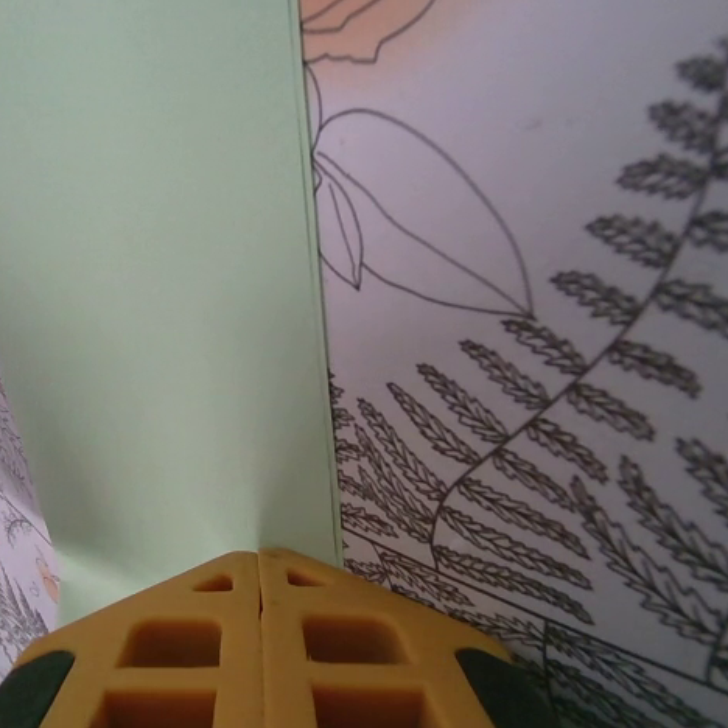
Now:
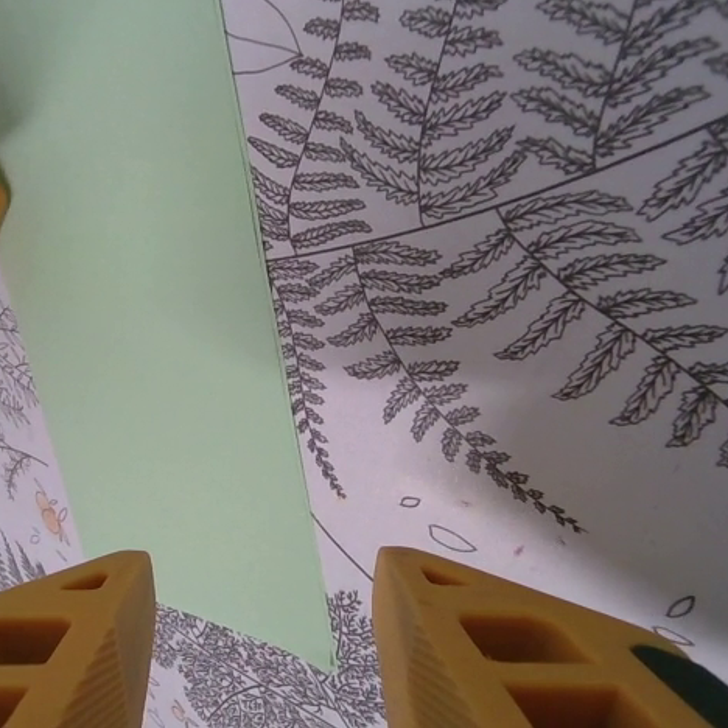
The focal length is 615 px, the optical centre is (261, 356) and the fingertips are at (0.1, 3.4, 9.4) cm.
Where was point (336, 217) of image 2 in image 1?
[527, 569]
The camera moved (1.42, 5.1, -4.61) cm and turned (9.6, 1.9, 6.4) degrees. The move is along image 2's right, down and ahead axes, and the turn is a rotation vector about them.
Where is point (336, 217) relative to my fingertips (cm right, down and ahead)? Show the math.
In image 1: (527, 569)
Lens distortion: small
Corrected for the turn = (527, 569) rotated by (-9.6, -1.9, -6.4) degrees = (550, 655)
Disparity in y = 655 - 217 = 438 px
Pixels from centre = 655 - 356 = 299 px
Depth = (focal length · move down - pixels from centre · move ahead) / disparity = (615 · 5.1 - 299 · (-4.61)) / 438 = (3136.5 - (-1378.39)) / 438 = 4514.89 / 438 = 10.3 cm
Right of the camera = (x - centre x) · depth / focal length = (336 - 261) · 10.3 / 615 = 1.3 cm
Down from the camera = (y - centre y) · depth / focal length = (217 - 356) · 10.3 / 615 = -2.3 cm
From the fingertips = (right, down, depth) - fingertips = (1.3, -2.3, 10.3) - (0.1, 3.4, 9.4) = (1.2, -5.7, 0.9) cm
Between the fingers? no
